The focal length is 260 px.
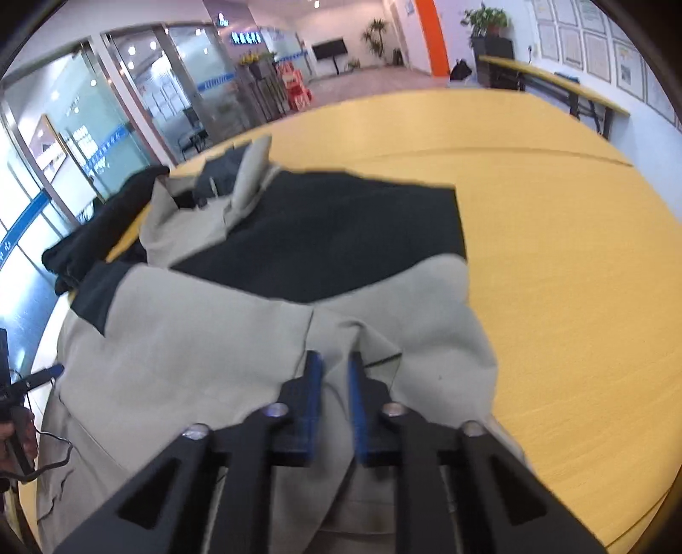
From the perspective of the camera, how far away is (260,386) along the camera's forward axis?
127 mm

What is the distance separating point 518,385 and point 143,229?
1.427ft

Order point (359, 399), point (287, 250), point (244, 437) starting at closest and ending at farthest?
point (244, 437)
point (359, 399)
point (287, 250)

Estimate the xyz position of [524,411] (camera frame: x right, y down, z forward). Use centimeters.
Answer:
(10.3, 6.4, 10.3)

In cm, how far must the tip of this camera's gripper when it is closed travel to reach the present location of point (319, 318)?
2.5

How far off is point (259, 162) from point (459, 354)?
0.26 meters

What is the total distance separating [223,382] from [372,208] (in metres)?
0.15

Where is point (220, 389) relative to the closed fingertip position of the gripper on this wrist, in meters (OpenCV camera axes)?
(-0.065, 0.019, 0.003)

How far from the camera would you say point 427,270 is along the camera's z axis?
135 mm

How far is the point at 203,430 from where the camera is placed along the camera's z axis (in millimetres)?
63

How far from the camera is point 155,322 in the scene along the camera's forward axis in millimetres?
155

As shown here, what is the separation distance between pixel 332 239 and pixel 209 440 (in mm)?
145

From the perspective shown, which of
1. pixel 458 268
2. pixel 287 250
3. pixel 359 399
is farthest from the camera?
pixel 287 250

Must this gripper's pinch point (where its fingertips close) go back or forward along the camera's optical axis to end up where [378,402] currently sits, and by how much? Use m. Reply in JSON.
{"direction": "back", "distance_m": 0.046}

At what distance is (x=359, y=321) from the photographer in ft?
0.42

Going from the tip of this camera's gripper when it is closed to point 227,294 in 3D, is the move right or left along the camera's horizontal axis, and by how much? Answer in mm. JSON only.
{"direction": "left", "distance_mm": 68}

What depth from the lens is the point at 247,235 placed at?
0.20 metres

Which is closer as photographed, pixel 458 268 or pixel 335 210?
pixel 458 268

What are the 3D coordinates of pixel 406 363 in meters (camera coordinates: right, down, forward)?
(0.033, 0.033, 0.114)

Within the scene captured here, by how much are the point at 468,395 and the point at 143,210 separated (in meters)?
0.70

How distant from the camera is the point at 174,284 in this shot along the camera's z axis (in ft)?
0.55

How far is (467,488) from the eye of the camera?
0.05 meters

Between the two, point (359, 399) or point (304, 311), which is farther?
point (304, 311)

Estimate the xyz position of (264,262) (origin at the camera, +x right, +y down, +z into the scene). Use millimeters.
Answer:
(-50, -22, 186)

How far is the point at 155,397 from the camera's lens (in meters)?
0.13

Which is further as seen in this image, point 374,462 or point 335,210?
point 335,210

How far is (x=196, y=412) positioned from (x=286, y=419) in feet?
0.30
